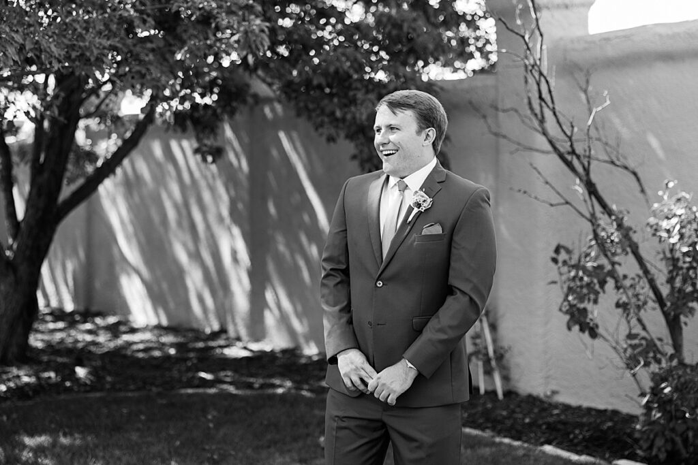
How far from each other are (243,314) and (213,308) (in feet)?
2.15

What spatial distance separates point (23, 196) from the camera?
1252 cm

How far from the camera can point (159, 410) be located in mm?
6344

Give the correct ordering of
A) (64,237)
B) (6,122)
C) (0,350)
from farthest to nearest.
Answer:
(64,237), (0,350), (6,122)

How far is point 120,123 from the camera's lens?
30.0 feet

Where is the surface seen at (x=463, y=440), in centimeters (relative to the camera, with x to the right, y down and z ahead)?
(74, 135, 559)

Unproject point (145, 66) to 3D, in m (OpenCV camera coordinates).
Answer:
(-1.18, -0.97, 5.03)

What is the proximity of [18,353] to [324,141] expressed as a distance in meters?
3.43

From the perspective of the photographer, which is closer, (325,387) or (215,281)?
(325,387)

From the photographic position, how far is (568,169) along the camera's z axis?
6145 millimetres

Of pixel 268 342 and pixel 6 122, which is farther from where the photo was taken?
pixel 268 342

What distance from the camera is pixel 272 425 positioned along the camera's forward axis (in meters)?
5.97

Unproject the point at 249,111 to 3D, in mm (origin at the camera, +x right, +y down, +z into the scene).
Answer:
(-1045, -1279, 9109)

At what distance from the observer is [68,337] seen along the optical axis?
9.91 metres

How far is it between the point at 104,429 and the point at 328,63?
2.98m

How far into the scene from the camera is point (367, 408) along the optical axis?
10.1ft

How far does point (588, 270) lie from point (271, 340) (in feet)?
14.7

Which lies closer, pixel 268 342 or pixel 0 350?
pixel 0 350

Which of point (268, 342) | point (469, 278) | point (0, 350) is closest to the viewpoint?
point (469, 278)

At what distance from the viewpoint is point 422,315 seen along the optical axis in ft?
10.1

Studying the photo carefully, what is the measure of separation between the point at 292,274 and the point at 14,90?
4107mm

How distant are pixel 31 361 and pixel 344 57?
4158 millimetres

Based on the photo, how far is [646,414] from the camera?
507 cm
